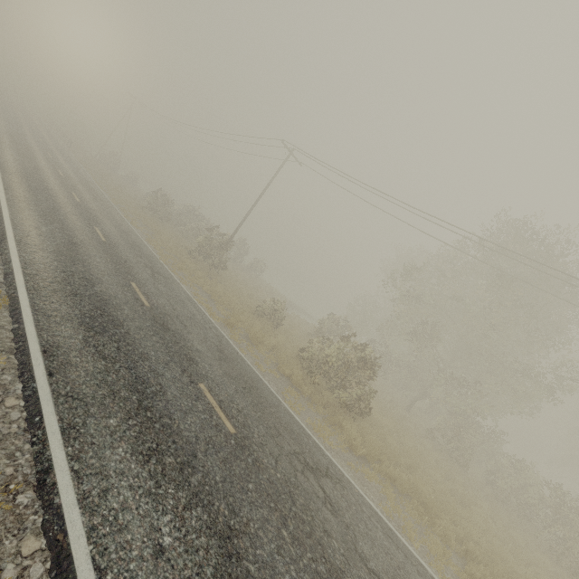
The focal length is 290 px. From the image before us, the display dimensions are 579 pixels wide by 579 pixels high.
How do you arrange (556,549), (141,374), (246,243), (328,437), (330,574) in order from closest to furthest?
(330,574) → (141,374) → (328,437) → (556,549) → (246,243)

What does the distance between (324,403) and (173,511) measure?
918 cm

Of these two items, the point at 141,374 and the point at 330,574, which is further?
the point at 141,374

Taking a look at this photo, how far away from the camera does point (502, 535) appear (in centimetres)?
1228

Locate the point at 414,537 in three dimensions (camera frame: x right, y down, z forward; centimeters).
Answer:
(368, 730, 851)

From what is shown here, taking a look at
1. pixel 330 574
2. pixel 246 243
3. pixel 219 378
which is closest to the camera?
pixel 330 574

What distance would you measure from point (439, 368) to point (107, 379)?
18599mm

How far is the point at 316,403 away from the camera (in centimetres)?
1307

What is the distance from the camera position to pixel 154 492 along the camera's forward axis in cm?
470

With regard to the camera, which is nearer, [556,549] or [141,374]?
[141,374]

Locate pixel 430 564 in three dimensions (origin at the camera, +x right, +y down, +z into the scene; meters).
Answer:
(3.74, 7.33, 7.70)

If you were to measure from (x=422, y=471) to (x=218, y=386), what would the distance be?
10975mm

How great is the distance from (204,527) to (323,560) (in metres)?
2.50

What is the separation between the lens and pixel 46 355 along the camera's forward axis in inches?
232

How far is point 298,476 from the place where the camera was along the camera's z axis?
23.7ft

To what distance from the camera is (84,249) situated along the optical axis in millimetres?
11594

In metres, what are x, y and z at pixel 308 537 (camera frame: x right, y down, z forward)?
(0.37, 4.90, 5.71)

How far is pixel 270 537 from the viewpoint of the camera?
5.22m

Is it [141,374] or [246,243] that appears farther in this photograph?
[246,243]

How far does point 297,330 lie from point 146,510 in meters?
19.2

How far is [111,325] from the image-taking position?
26.6 feet
